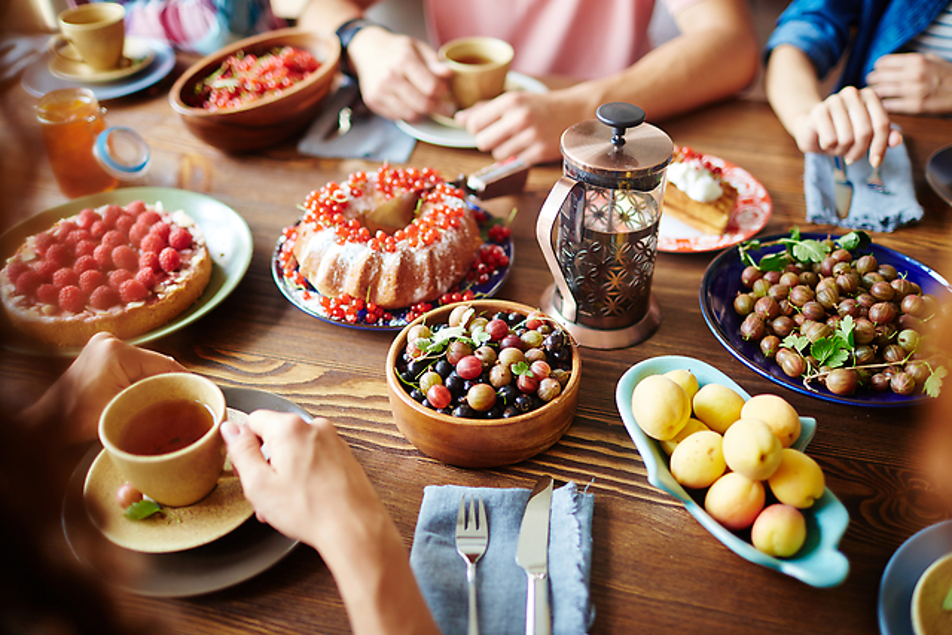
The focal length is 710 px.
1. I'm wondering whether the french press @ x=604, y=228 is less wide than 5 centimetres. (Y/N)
N
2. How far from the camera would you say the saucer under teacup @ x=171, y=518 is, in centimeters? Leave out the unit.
54.5
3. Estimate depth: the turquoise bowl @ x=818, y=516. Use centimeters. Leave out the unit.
52.5
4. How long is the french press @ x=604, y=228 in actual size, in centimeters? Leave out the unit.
23.7
